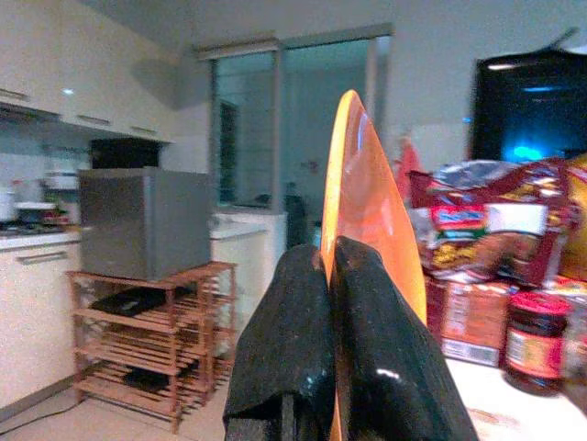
<question>What is the distance between the spot at pixel [516, 209] and the spot at pixel [288, 310], measured point to point (centimeters)? Round it.</question>
<answer>47cm</answer>
<question>Depth-wise, which is further back, the spot at pixel [559, 393] or the spot at pixel [348, 295]?</question>
<answer>the spot at pixel [559, 393]</answer>
<question>Assess if the spot at pixel [435, 229] is at a larger distance from the camera than the spot at pixel [288, 310]. Yes or no?</question>
<answer>yes</answer>
